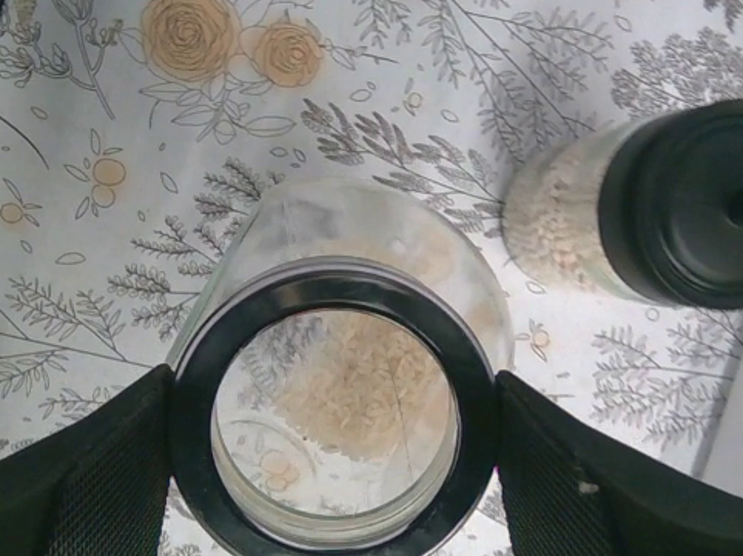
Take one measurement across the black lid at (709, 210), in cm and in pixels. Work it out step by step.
True size ~ 5.8 cm
Opposite edges: (709, 105), (709, 307)
Size in the image = 307 - 105 = 202 px
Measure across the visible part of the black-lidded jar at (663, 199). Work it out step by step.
True size ~ 5.4 cm
Opposite edges: (663, 116), (663, 302)
Size in the image = 302 - 116 = 186 px
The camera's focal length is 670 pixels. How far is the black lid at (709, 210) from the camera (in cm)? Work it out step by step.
Depth = focal length * true size / size in the image = 670 * 5.8 / 202 = 19.2 cm
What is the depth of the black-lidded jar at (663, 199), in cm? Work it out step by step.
Depth = focal length * true size / size in the image = 670 * 5.4 / 186 = 19.5 cm
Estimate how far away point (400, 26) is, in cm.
27.9
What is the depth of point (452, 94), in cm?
28.5
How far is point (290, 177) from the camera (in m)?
0.280
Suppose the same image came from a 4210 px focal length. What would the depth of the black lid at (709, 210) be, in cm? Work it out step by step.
Depth = focal length * true size / size in the image = 4210 * 5.8 / 202 = 120.9 cm
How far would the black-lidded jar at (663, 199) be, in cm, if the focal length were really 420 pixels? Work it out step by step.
Depth = focal length * true size / size in the image = 420 * 5.4 / 186 = 12.2 cm
